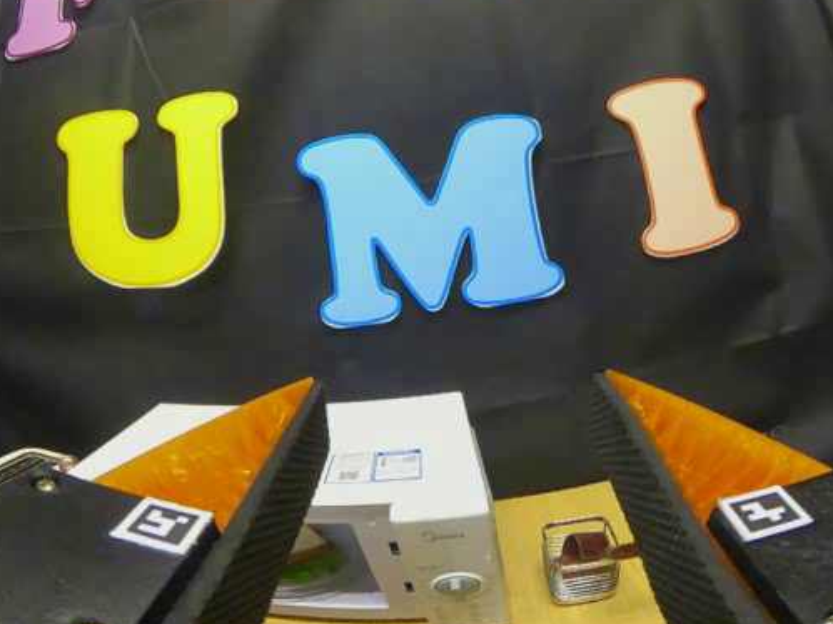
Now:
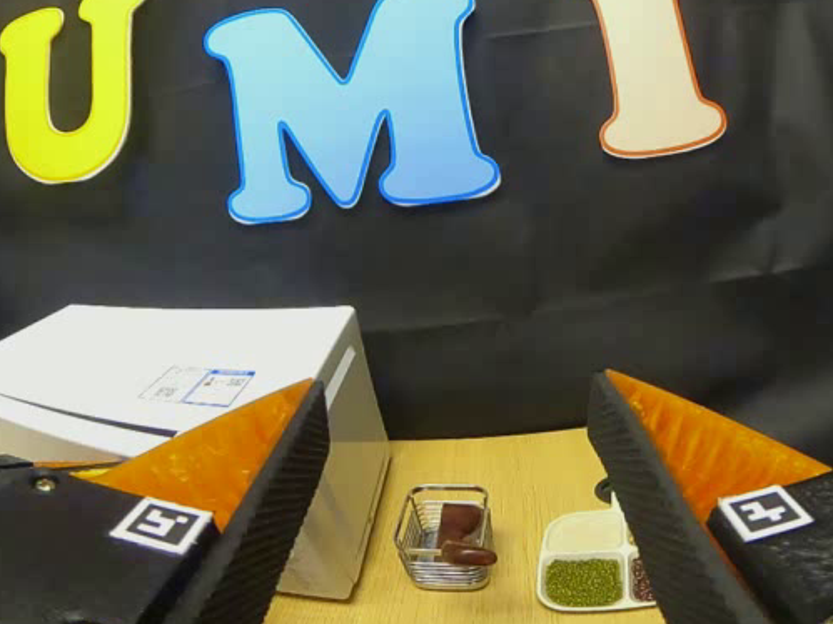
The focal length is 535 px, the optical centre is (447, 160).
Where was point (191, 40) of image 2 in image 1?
[280, 158]
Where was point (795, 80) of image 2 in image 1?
[788, 182]
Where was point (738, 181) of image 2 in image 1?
[748, 265]
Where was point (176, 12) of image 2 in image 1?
[262, 128]
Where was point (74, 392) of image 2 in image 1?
hidden
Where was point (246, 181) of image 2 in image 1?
[339, 289]
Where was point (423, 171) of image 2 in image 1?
[500, 277]
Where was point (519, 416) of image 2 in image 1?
[585, 472]
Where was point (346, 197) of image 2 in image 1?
[433, 302]
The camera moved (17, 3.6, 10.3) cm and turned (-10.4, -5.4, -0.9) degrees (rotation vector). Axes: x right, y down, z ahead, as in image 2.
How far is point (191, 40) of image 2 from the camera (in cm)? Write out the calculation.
In image 1: (280, 158)
Lens distortion: too large to triangulate
Depth ≈ 61.7 cm
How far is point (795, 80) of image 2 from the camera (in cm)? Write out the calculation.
In image 1: (788, 182)
Lens distortion: too large to triangulate
Depth ≈ 57.4 cm
